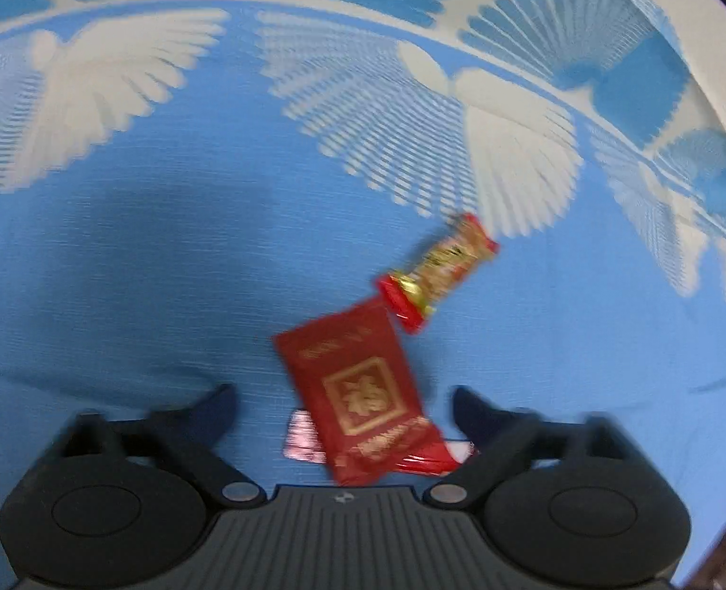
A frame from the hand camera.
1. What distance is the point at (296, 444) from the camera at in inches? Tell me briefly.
Depth: 5.6 in.
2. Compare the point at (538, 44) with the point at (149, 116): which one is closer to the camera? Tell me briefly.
Should be the point at (149, 116).
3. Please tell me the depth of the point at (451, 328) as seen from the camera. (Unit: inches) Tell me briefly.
Somewhere near 6.9 in.
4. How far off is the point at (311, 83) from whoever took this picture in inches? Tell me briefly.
Somewhere near 7.1 in.
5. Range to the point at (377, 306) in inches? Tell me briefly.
It's about 6.5 in away.
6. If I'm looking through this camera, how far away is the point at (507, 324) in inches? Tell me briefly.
7.3 in or so.
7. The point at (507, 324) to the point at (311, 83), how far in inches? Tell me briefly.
7.0 in
